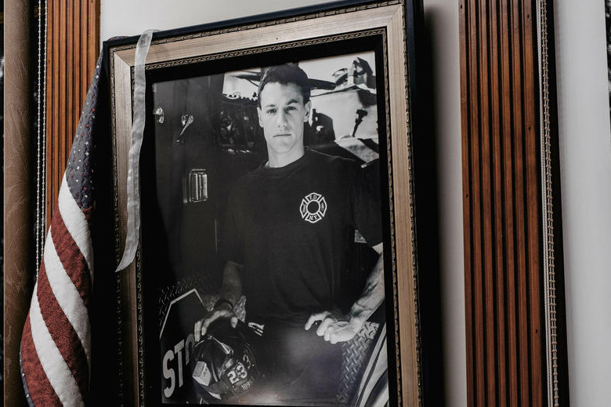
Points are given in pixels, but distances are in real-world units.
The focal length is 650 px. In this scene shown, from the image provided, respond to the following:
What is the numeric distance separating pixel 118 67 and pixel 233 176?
295mm

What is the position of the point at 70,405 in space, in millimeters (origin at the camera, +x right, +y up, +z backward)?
(-373, -321, -1008)

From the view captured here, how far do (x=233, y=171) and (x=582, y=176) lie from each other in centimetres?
53

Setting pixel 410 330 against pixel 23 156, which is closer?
pixel 410 330

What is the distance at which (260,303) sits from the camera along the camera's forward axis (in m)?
1.05

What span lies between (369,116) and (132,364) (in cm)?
58

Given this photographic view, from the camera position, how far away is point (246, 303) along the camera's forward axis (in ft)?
3.46

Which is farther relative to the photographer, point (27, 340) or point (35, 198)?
point (35, 198)

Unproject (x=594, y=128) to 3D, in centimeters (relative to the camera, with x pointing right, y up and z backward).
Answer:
(34, 9, -77)

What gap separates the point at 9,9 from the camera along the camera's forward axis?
126cm

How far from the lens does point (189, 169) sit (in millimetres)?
1102

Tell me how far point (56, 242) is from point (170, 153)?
9.5 inches

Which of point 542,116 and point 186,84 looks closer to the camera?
point 542,116

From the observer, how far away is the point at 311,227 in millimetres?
1037

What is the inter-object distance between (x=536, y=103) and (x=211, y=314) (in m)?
0.61

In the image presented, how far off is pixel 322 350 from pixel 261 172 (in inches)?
12.0

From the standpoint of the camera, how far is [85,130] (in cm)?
109

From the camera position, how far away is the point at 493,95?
0.99 m

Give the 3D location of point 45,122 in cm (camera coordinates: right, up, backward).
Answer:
(-50, 16, -124)

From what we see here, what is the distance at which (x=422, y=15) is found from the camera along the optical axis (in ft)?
3.35

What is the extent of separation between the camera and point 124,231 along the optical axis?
112cm
